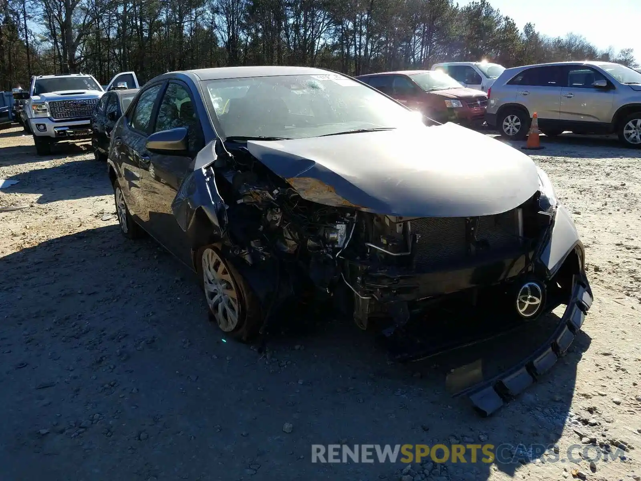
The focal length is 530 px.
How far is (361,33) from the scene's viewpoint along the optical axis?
1368 inches

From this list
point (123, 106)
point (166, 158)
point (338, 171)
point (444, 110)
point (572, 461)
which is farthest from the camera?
point (444, 110)

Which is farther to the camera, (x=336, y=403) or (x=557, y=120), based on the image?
(x=557, y=120)

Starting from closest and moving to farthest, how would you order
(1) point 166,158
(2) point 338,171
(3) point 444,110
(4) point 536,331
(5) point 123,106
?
(2) point 338,171 < (4) point 536,331 < (1) point 166,158 < (5) point 123,106 < (3) point 444,110

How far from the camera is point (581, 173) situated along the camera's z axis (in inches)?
339

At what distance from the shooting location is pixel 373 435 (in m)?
2.70

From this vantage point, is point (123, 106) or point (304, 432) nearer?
point (304, 432)

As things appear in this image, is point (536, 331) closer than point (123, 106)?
Yes

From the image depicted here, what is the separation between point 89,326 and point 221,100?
78.4 inches

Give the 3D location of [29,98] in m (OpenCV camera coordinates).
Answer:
(-8.03, -3.91, 14.65)

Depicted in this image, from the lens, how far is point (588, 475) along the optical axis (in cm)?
239

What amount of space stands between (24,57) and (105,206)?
33652mm

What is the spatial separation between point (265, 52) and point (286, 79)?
32.4 m

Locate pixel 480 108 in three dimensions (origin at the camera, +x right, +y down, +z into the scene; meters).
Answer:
(4.23, -3.50, 14.09)

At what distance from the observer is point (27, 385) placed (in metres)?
3.29

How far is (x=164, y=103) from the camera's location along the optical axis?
470 cm

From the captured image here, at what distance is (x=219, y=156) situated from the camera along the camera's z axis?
343 cm

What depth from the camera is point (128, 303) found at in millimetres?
4430

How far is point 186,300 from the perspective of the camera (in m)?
4.39

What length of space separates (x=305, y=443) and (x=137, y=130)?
3729mm

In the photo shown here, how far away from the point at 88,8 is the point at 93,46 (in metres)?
5.33

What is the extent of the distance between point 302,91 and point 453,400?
2.70 meters

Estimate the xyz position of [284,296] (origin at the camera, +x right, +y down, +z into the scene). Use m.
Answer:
(-0.22, 0.34, 3.24)
